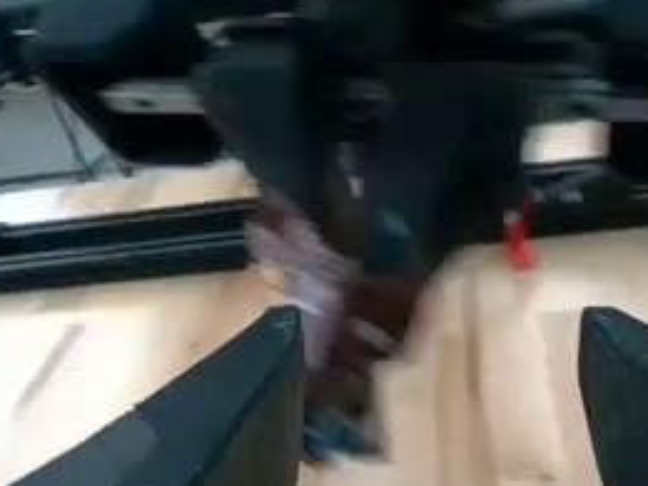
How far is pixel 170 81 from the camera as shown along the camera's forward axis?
22.1 centimetres

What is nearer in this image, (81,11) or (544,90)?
(544,90)

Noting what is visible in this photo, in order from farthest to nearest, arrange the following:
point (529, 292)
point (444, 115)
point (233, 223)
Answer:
1. point (233, 223)
2. point (529, 292)
3. point (444, 115)

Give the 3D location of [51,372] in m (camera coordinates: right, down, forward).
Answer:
(-0.166, 0.079, 0.508)

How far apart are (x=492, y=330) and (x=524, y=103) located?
299mm

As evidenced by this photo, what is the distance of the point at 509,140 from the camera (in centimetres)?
17.9

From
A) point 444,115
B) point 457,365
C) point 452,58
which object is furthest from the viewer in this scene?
point 457,365

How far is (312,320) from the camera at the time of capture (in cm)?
17.4

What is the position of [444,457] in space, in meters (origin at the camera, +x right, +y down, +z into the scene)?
(0.057, 0.100, 0.381)

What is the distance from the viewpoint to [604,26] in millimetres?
167

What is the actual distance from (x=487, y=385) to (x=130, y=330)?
0.237 m

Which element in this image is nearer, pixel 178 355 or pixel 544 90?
pixel 544 90

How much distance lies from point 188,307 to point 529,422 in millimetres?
245

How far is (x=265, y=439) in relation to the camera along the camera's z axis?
0.084 m

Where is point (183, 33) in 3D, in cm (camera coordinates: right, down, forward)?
(-3.7, -5.6, 21.4)

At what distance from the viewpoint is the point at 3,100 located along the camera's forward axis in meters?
4.293

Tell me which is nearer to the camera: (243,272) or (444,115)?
(444,115)

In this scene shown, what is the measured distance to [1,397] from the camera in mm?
496

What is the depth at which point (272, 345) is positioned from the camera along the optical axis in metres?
0.093

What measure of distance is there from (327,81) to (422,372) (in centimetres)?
26.8

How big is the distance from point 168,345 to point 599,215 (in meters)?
0.286

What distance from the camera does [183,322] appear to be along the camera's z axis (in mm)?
526

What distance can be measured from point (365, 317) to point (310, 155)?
4.0 cm
